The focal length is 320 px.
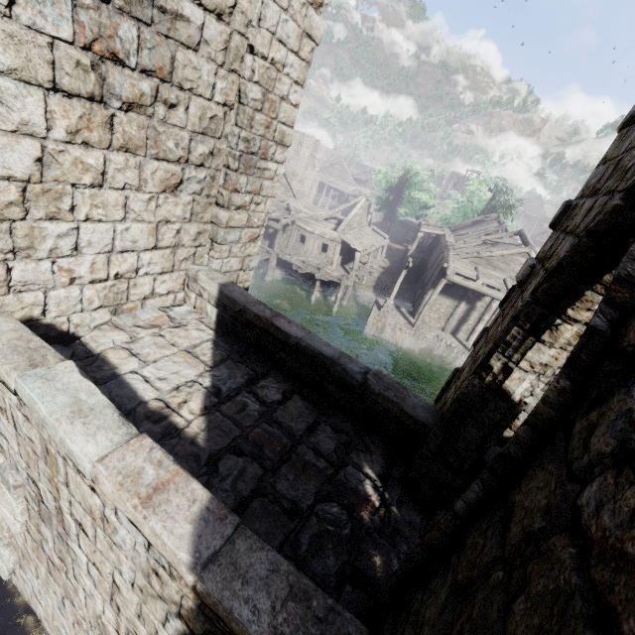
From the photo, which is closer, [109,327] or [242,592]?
[242,592]

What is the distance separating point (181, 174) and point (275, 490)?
4755 mm

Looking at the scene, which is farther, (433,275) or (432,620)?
(433,275)

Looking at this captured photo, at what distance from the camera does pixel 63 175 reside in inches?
149

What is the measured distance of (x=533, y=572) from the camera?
1123 mm

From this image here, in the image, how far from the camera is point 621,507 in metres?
0.93

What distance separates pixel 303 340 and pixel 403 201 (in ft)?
144

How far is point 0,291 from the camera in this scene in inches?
152

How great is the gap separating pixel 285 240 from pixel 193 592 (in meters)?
29.5

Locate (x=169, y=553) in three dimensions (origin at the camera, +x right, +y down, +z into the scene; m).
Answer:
(-1.08, 1.72, 2.32)

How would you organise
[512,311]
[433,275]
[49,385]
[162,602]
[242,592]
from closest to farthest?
[242,592]
[162,602]
[49,385]
[512,311]
[433,275]

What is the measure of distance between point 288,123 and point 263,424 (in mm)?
5304

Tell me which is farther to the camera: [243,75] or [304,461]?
[243,75]

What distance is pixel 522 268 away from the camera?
15.4 feet

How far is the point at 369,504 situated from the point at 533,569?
312cm

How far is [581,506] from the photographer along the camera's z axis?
1.08 meters

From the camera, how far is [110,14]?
338cm

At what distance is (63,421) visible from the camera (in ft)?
9.12

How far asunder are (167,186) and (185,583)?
4940 mm

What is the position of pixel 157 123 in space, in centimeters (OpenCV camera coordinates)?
(-218, -264, 432)

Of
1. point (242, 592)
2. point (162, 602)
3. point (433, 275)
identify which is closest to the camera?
point (242, 592)

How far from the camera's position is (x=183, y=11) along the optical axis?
3.89 m

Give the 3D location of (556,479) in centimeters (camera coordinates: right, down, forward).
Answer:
(97, 66, 129)
